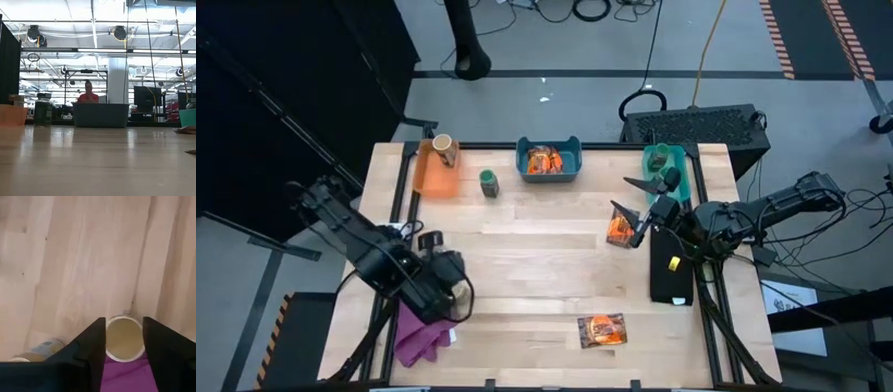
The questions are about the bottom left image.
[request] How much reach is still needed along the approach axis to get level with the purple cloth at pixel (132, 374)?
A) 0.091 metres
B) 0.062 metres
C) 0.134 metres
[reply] C)
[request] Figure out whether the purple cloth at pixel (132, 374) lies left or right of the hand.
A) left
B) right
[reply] B)
